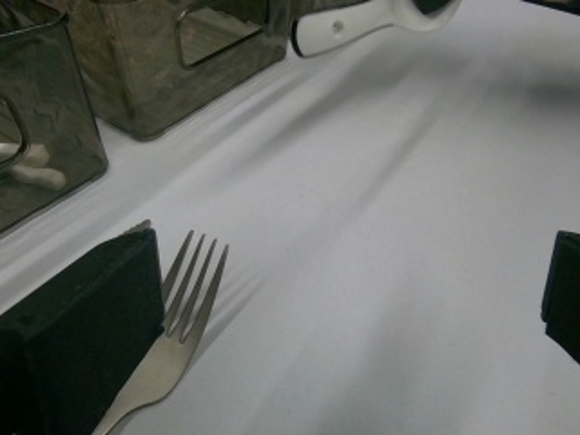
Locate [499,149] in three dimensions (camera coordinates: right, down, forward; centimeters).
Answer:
(13.9, -4.5, 25.1)

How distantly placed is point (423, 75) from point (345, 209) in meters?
0.17

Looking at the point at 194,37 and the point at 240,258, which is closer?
the point at 240,258

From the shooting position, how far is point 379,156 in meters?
0.24

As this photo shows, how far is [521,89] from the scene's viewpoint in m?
0.31

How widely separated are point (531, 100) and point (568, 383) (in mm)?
233

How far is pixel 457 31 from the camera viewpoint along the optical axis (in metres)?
0.38

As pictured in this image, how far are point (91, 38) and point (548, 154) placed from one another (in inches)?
10.96

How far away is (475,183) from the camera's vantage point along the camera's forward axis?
0.23 m

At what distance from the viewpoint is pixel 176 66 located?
0.721 ft

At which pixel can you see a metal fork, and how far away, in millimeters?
[178,327], 156 millimeters

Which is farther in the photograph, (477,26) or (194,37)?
(477,26)

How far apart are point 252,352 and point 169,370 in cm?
3.0

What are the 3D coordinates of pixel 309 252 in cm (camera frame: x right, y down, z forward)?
(0.9, 1.7, 18.5)

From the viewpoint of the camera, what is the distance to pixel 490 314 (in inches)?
6.63

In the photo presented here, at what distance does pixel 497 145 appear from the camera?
0.834 feet

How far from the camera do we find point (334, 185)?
0.22 m

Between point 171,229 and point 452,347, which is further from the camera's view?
point 171,229
